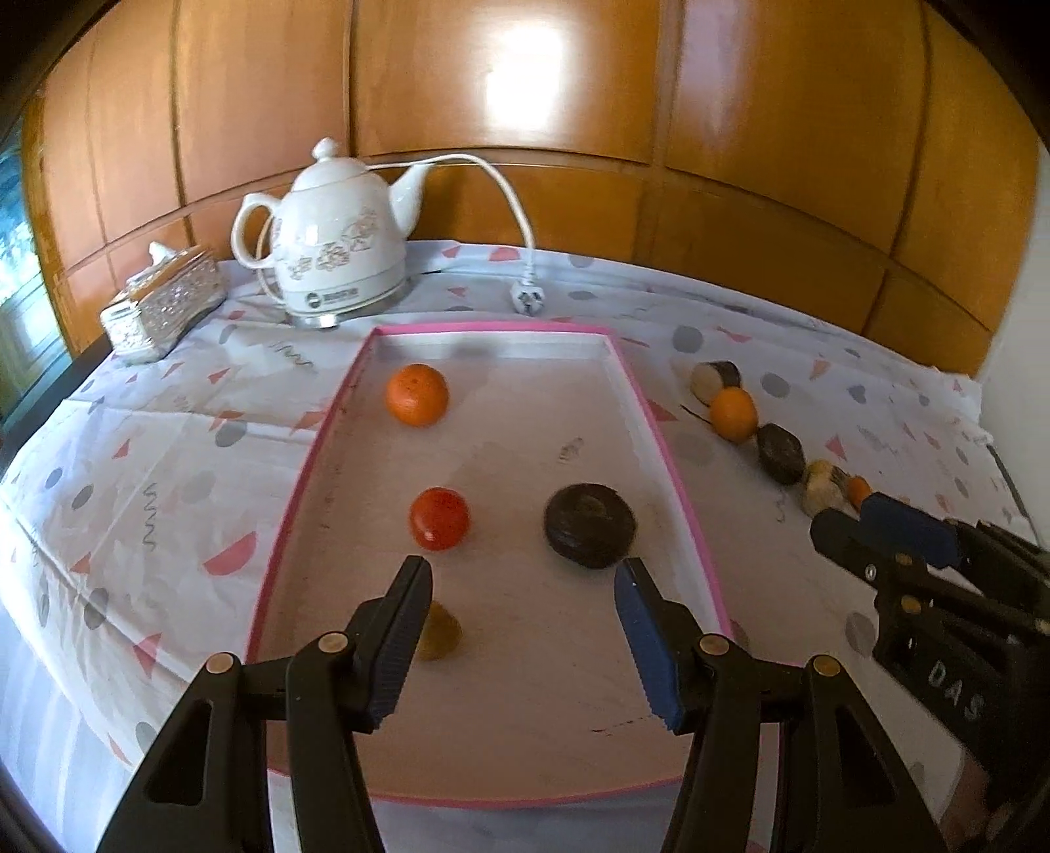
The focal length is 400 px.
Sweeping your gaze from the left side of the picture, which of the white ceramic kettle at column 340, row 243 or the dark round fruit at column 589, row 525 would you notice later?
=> The dark round fruit.
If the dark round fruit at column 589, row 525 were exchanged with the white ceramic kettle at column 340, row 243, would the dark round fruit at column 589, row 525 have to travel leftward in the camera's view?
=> Yes.
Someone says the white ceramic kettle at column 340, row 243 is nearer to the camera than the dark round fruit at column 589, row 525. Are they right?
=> No.
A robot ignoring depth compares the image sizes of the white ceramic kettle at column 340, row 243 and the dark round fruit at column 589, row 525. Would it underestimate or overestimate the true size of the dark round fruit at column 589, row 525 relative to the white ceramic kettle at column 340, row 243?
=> Overestimate.
